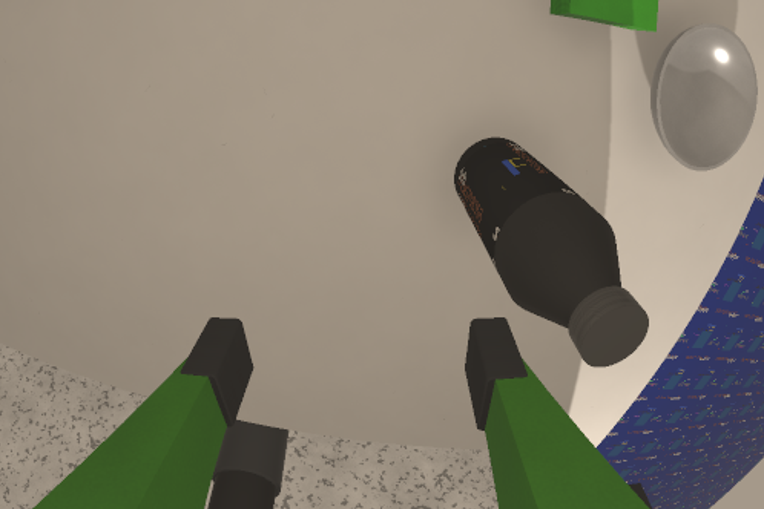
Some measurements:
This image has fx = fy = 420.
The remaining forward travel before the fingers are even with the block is 0.164 m.
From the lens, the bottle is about 0.168 m away.
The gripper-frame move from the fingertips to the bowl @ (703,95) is 0.269 m to the right, 0.069 m up and 0.198 m forward.
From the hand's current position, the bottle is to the right.
